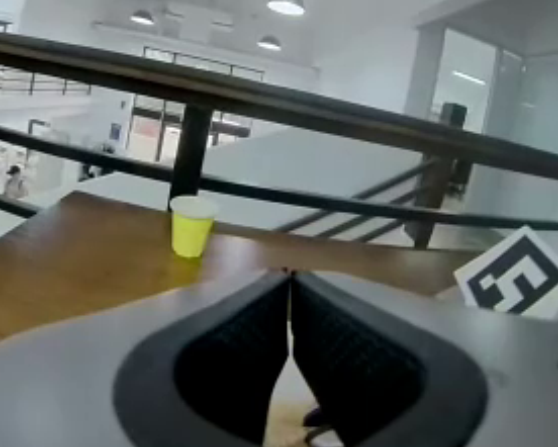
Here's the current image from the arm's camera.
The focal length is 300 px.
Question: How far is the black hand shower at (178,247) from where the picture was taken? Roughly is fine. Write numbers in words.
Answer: no black hand shower visible

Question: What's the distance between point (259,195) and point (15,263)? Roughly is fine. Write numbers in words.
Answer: four hundred ninety-three millimetres

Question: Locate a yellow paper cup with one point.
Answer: (191,229)

